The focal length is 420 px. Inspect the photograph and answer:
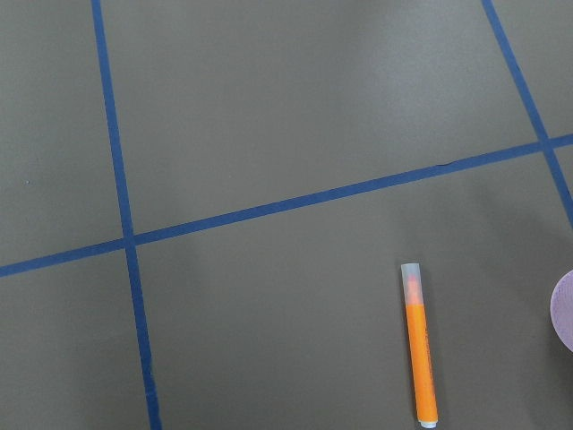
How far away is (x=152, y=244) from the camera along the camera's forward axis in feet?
1.287

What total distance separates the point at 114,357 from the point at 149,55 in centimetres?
30.2

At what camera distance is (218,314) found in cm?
37.5

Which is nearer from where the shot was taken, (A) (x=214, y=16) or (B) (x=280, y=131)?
(B) (x=280, y=131)

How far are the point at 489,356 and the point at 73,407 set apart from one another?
364mm

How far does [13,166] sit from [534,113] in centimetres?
51.4

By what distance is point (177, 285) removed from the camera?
1.256ft

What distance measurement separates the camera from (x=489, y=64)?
0.408 meters

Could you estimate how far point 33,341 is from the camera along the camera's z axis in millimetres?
380

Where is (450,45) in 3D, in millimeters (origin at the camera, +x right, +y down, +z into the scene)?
(164, -171, 414)

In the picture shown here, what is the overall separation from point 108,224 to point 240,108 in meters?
0.170

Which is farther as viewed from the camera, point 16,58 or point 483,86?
point 16,58

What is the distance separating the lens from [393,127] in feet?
1.315

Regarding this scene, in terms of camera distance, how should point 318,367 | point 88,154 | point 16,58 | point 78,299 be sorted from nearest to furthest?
1. point 318,367
2. point 78,299
3. point 88,154
4. point 16,58

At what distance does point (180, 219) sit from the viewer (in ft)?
1.297

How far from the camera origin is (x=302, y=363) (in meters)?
0.362

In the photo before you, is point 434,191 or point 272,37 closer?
point 434,191

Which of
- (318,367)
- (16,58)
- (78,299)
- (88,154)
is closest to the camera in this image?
(318,367)

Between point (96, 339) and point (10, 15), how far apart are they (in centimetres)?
36.6

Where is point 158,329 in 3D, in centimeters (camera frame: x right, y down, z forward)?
(-11.6, 10.2, 37.6)

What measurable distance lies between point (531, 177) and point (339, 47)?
22.3cm

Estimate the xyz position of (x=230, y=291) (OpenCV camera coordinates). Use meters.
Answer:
(-0.051, 0.068, 0.379)

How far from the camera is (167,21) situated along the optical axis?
440mm
